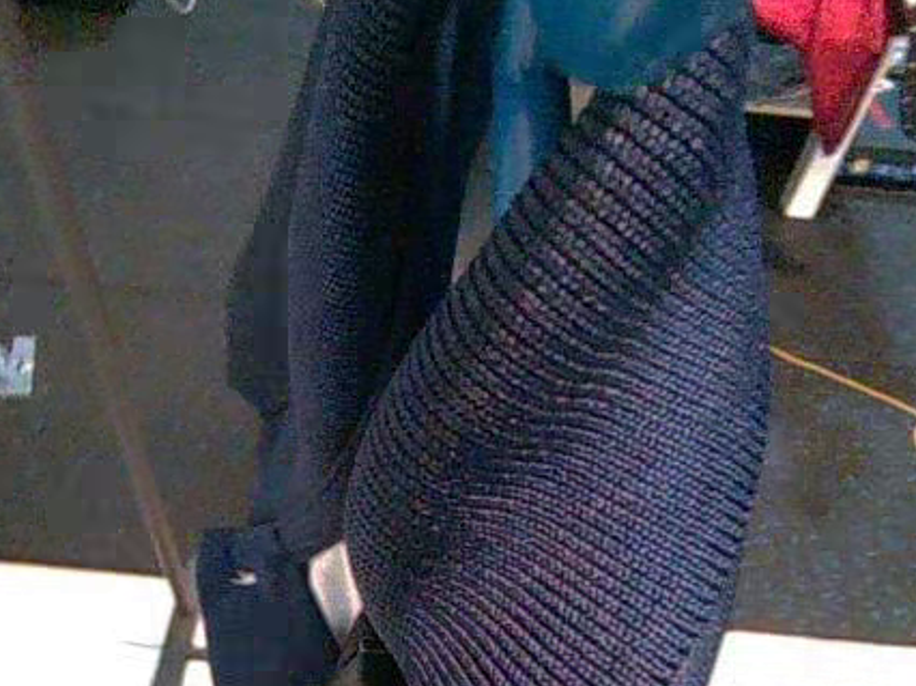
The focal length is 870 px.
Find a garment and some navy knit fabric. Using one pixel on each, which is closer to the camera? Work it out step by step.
Garment: at (824, 1), depth ≈ 101.6 cm
Navy knit fabric: at (551, 487), depth ≈ 6.3 cm
Depths: 6.3 < 101.6
Answer: navy knit fabric
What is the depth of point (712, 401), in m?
0.062
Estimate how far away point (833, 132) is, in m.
1.085
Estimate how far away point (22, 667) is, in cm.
91.7
